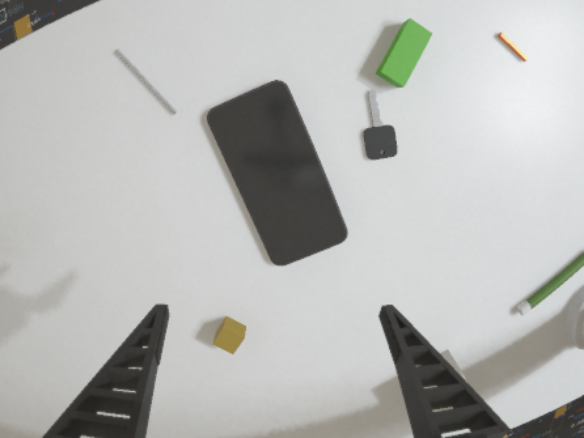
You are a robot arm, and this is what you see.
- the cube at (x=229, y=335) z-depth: 13.1 inches
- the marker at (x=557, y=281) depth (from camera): 13.6 inches
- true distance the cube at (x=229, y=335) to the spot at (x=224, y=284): 1.8 inches
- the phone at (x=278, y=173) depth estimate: 12.1 inches
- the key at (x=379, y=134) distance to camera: 12.1 inches
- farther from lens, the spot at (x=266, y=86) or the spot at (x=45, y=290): The spot at (x=45, y=290)
